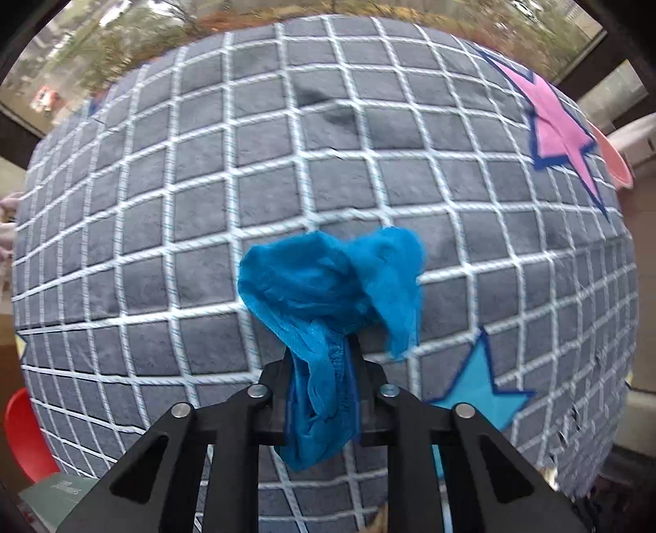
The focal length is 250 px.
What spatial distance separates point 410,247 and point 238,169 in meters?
0.113

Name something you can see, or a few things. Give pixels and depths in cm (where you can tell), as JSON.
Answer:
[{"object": "grey checked cloth", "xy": [164, 205], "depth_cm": 13.8}, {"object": "red container", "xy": [24, 434]}, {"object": "bright blue mesh scrunchie", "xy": [328, 287]}, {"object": "pink star", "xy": [561, 131]}]

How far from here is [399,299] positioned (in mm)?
96

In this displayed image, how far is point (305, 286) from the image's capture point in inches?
3.90

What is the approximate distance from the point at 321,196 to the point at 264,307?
78 millimetres

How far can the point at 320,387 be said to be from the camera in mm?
90

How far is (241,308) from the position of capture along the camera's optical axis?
13.6 centimetres

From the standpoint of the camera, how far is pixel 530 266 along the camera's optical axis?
148 millimetres

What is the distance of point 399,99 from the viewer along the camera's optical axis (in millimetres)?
146

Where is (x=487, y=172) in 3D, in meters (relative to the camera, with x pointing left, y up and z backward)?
(-0.128, 0.082, -0.150)

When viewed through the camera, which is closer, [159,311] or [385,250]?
[385,250]

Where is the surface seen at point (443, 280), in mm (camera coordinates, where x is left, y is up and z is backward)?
(-76, -1, -144)

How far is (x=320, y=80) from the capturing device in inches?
5.59

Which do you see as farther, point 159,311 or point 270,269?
point 159,311

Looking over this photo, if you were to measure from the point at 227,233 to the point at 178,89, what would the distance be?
0.143 m

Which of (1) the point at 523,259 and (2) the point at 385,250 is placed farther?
(1) the point at 523,259

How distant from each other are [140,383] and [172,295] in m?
0.068

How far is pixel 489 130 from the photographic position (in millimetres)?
151
